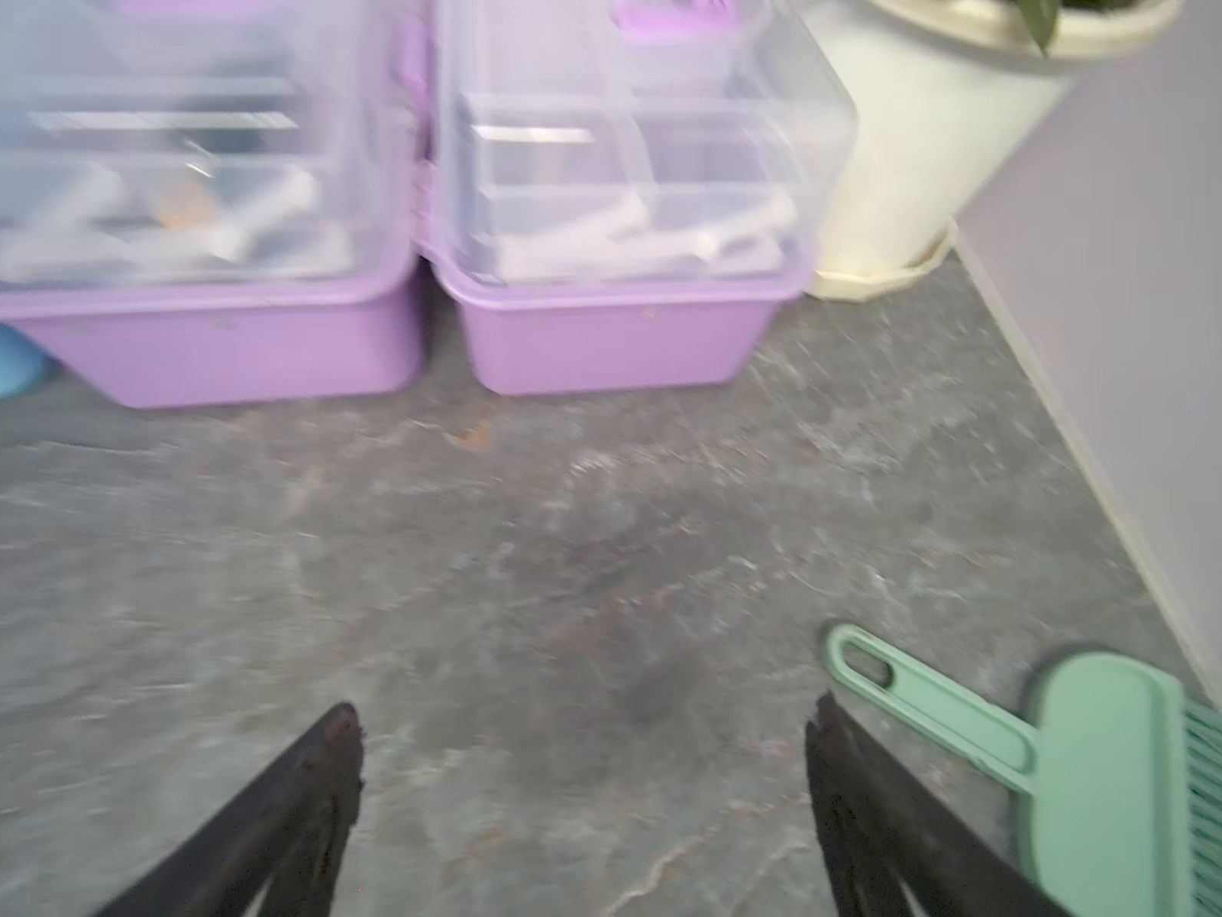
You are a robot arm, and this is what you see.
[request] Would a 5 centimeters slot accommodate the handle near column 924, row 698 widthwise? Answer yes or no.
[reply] Yes
